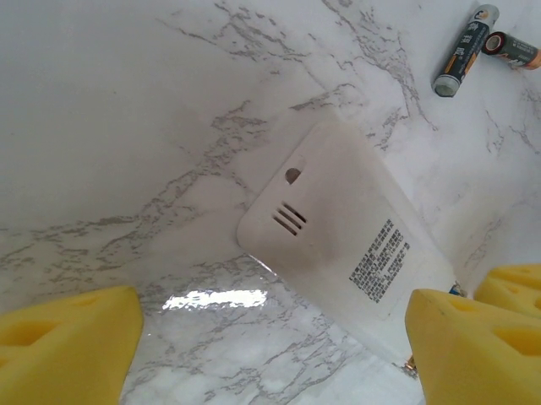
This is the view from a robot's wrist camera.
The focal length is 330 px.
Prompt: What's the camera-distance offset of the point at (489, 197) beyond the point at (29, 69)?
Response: 11.4cm

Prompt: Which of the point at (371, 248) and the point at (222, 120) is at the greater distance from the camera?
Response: The point at (371, 248)

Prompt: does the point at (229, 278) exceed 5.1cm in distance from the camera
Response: Yes

